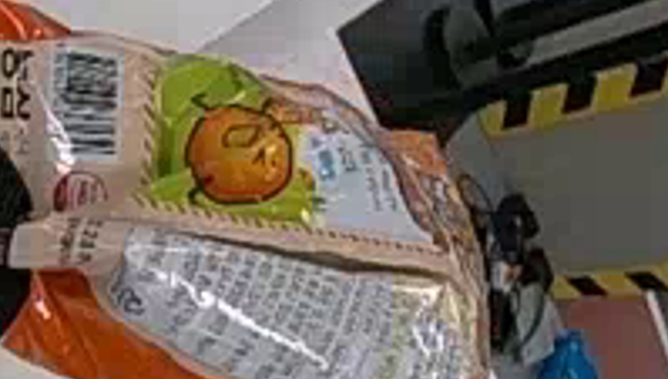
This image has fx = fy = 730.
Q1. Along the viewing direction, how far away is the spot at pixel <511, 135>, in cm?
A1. Around 233.1 centimeters

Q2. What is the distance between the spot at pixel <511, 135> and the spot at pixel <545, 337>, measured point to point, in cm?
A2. Around 63.7 centimeters

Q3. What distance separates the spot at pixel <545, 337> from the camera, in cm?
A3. Around 233.0 centimeters

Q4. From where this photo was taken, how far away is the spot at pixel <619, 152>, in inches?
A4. Around 86.3 inches

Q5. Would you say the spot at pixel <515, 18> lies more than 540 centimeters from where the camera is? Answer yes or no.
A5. No

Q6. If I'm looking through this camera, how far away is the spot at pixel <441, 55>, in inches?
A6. Around 87.9 inches

